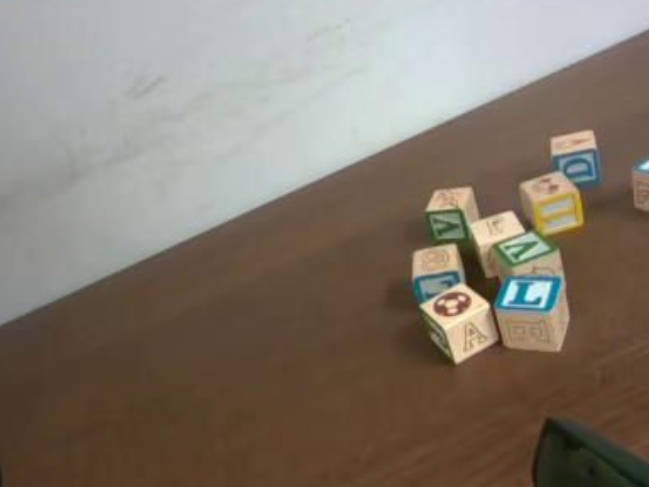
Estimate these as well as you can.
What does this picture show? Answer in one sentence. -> It shows a group of wooden alphabet blocks on a dark brown wooden surface beside a pale wall.
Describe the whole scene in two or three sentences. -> Several wooden toy blocks with letters and pictures on their faces sit on the right side of a dark brown wooden surface. Some faces are coloured blue, green or yellow, while others are plain wood with printed designs. A scuffed whitish wall rises behind the surface, and a dark object pokes in at the bottom right corner.
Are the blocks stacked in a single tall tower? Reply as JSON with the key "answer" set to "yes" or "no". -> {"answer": "no"}
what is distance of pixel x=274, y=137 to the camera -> 0.605 metres
